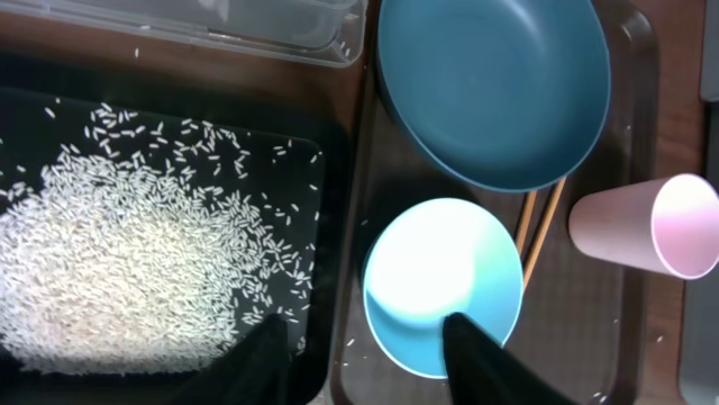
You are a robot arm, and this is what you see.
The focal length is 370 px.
Figure out the distance from the fingertips to the pink cup at column 645, row 224. (in millimeters) Just the number.
=> 258
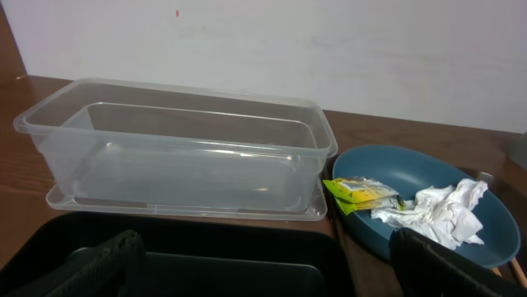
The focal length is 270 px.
Figure out the distance from the fingertips to the black tray at column 226, row 260. (in millimeters) Just the number.
=> 194
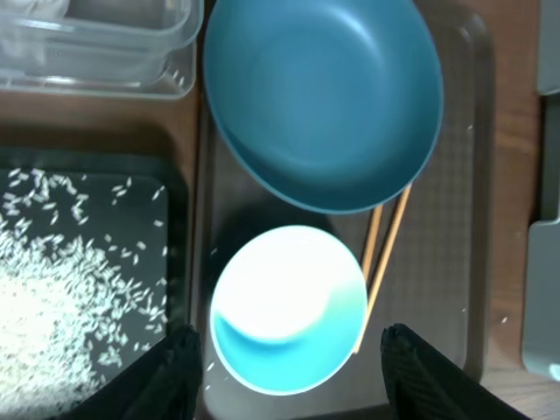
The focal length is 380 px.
Figure out the distance from the fingertips to the bowl at column 289, row 293. (in millimeters) Just the number.
=> 226
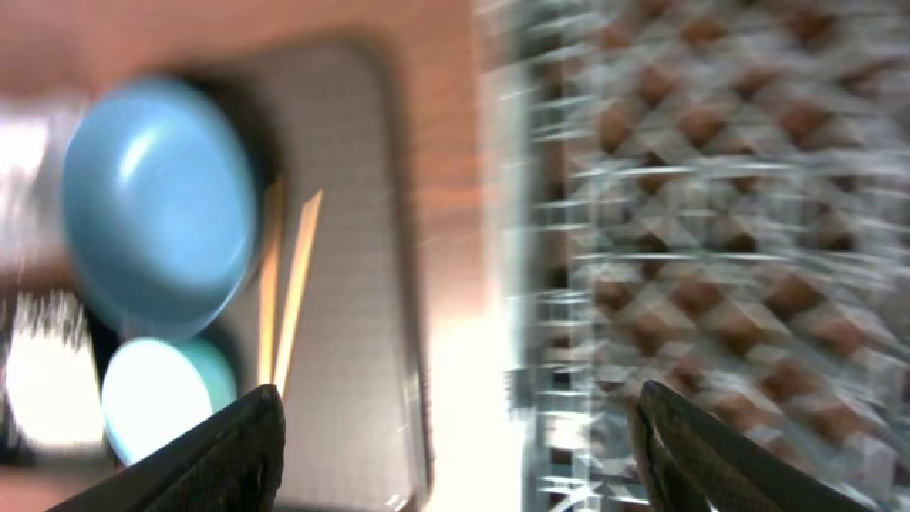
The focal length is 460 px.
Figure out the distance from the fingertips to the blue dish at column 159, row 184. (in millimeters) Just the number.
=> 429
